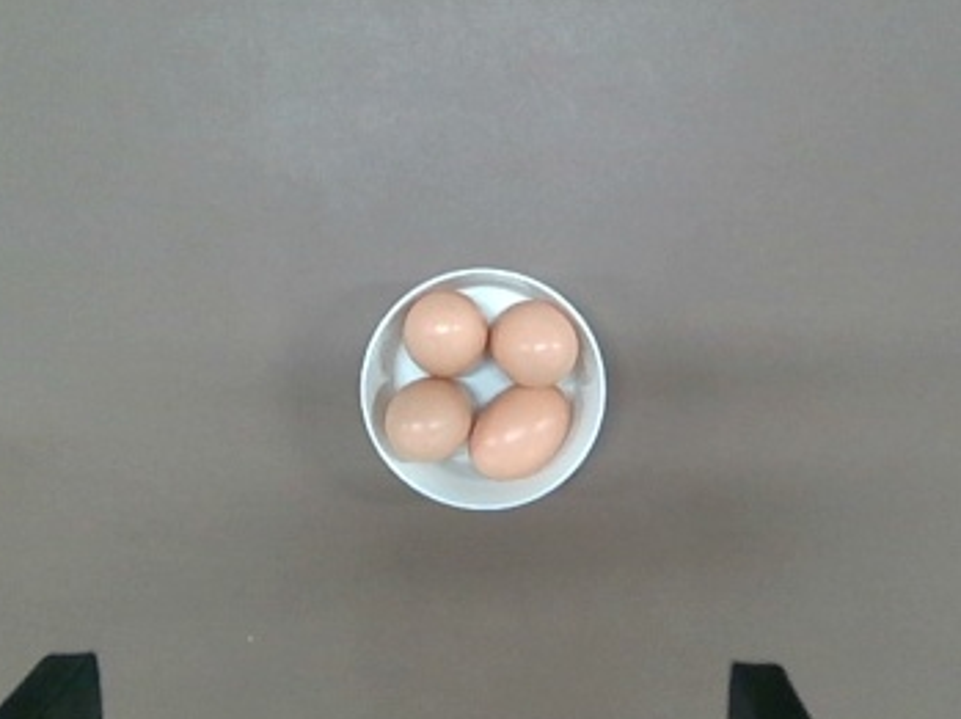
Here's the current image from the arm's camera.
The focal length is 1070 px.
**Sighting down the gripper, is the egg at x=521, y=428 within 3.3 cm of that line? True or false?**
False.

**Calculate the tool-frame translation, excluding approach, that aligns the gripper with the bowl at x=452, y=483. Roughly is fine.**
1 cm left, 7 cm down.

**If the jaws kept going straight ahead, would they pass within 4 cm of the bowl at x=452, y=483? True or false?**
False.

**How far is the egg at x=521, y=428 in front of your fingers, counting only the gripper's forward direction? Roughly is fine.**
34 cm.

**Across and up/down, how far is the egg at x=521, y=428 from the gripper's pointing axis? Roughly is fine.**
3 cm right, 4 cm down.

